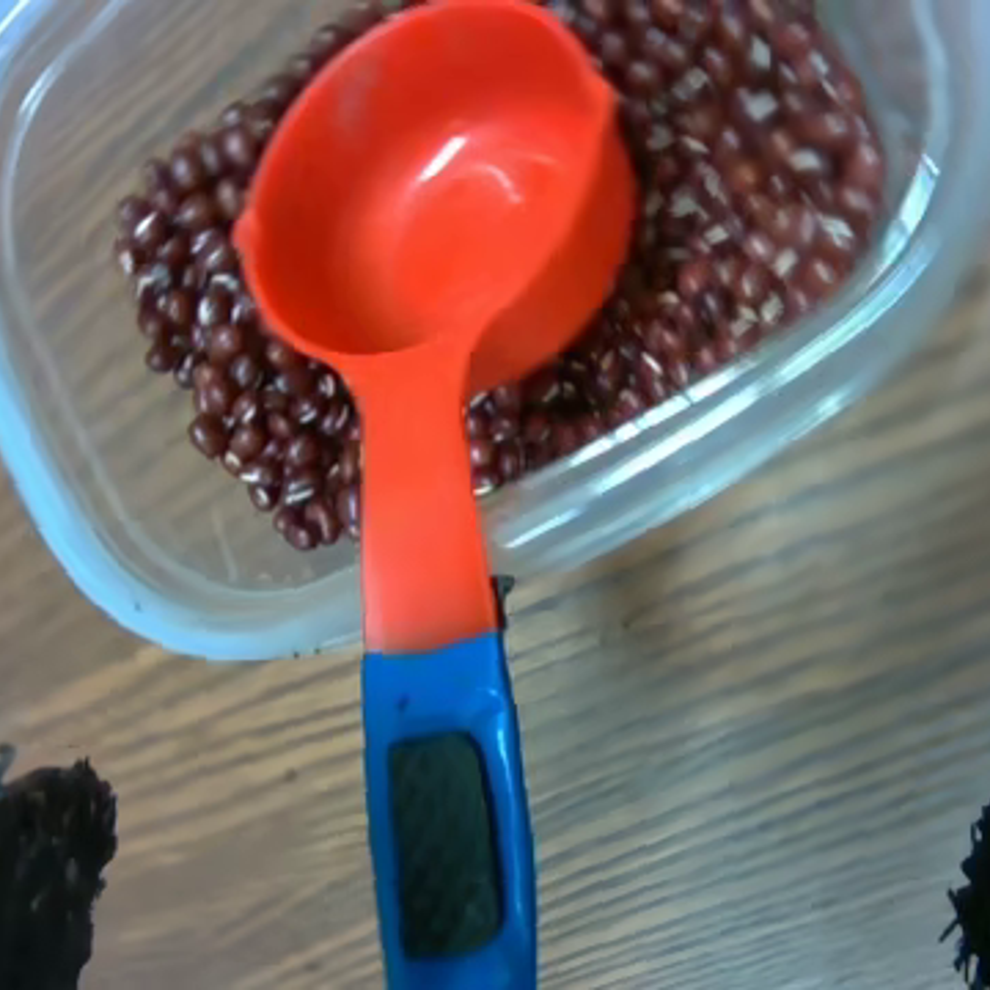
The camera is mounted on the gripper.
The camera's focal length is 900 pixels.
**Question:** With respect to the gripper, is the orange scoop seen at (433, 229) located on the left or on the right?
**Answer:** Left.

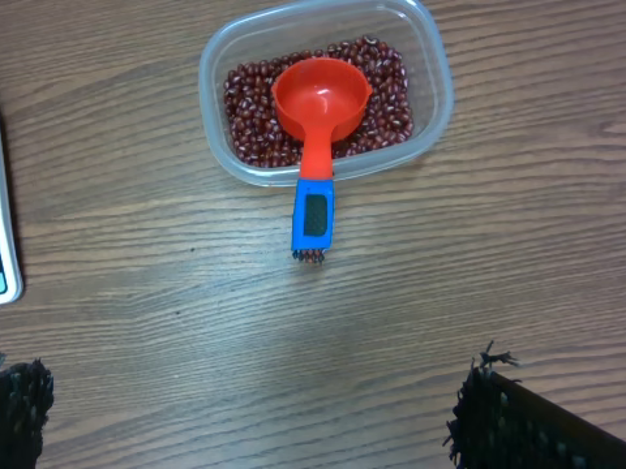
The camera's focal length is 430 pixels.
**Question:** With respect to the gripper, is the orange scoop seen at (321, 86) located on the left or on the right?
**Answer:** Right.

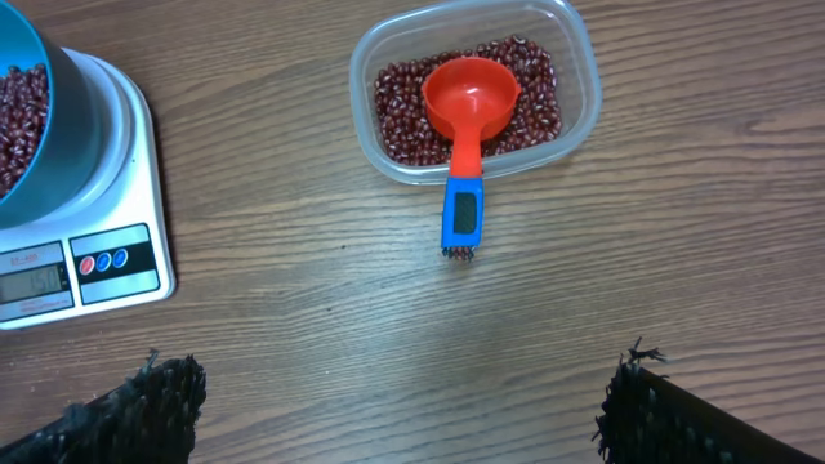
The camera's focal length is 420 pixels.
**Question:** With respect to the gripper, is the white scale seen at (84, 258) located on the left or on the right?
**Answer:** Left.

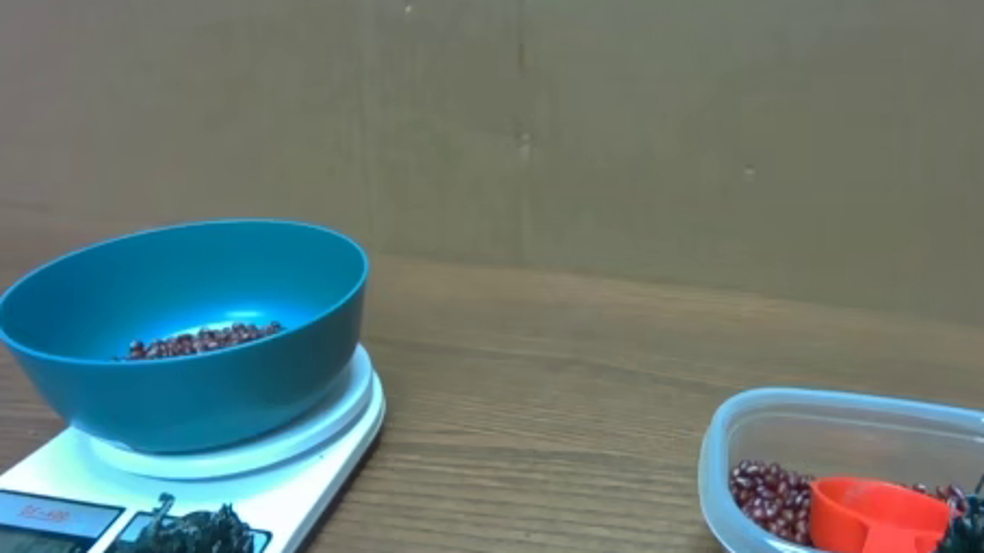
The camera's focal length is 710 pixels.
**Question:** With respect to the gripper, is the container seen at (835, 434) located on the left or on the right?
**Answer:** Right.

